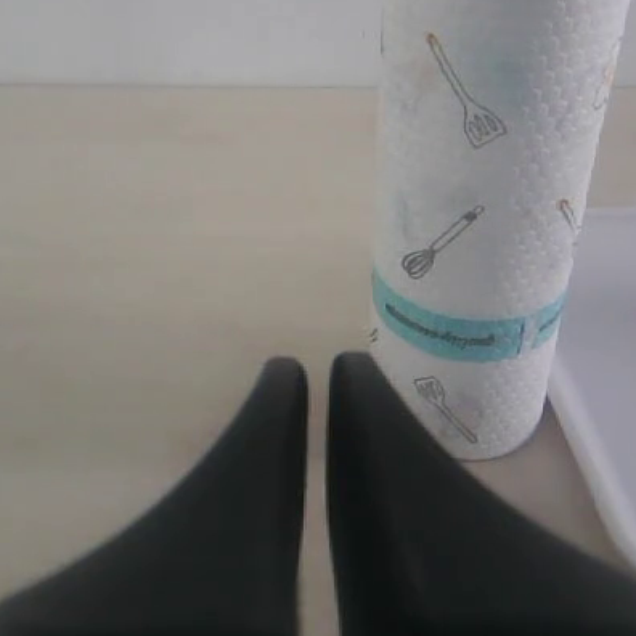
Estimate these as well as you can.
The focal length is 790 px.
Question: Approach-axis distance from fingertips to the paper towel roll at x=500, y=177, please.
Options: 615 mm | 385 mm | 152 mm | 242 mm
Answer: 152 mm

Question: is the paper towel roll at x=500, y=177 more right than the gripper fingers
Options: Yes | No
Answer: Yes

